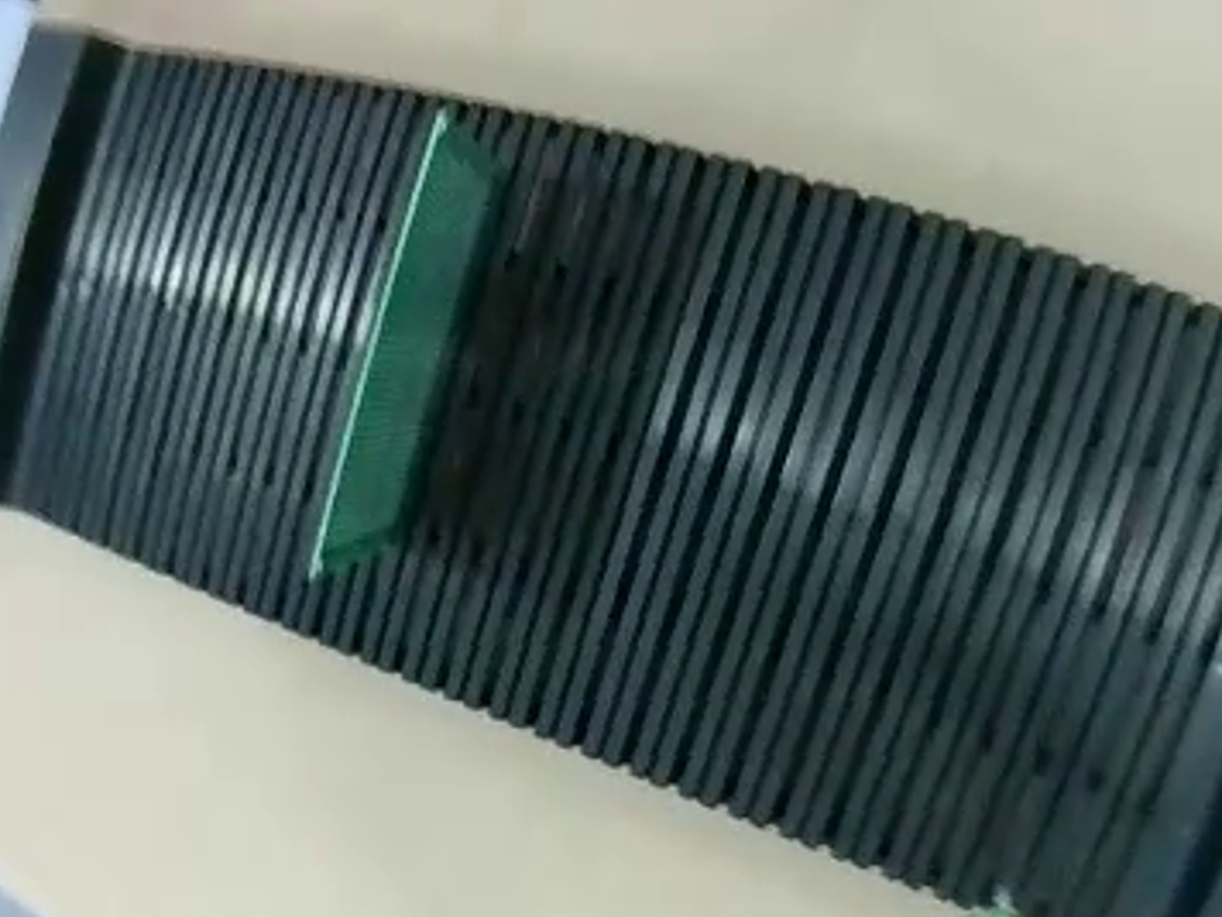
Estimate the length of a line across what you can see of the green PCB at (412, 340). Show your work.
Actual size ≈ 12.4 cm
Endpoints: (351, 560), (469, 137)
Size in the image = √((469 - 351)² + (560 - 137)²) = 439 px
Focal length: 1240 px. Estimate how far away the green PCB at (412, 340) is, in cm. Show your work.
Depth = focal length · actual size / size in the image = 1240 · 12.4 / 439 = 35.0 cm
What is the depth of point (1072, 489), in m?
0.311
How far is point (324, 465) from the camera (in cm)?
38.6
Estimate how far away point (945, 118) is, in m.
0.335
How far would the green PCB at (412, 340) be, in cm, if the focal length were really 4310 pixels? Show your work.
Depth = focal length · actual size / size in the image = 4310 · 12.4 / 439 = 121.7 cm
